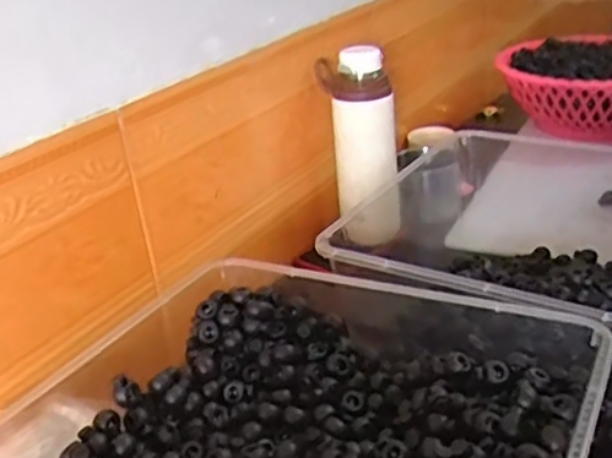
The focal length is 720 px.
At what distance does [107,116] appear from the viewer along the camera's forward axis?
56.9 centimetres

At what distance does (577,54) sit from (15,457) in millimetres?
1017

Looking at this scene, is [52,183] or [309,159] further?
[309,159]

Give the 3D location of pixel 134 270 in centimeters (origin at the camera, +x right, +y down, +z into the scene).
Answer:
(-14.7, 3.5, 62.0)

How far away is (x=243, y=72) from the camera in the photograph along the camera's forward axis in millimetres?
711

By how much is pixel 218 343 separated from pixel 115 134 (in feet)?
0.624

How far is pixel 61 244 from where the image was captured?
1.797ft

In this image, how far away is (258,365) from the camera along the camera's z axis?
1.708ft

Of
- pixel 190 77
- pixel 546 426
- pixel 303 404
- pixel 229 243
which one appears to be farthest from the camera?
pixel 229 243

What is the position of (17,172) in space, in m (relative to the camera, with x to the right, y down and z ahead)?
(-0.202, -0.040, 0.508)

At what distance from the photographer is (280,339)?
20.75 inches

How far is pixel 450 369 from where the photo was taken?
1.564ft

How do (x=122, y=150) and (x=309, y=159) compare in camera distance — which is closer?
(x=122, y=150)

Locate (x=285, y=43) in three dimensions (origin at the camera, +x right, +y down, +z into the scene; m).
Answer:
(-0.022, -0.195, 0.759)

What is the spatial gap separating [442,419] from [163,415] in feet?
0.619

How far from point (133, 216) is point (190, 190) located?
71 mm

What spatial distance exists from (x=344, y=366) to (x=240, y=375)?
0.077 metres

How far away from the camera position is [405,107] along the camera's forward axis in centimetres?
110.8

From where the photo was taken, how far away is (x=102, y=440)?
0.452 meters

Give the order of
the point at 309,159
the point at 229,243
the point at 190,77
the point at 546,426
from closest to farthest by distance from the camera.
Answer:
the point at 546,426, the point at 190,77, the point at 229,243, the point at 309,159

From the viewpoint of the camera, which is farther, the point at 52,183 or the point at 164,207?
the point at 164,207

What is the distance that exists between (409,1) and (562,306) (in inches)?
25.82

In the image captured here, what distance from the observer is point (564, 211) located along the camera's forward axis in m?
0.865
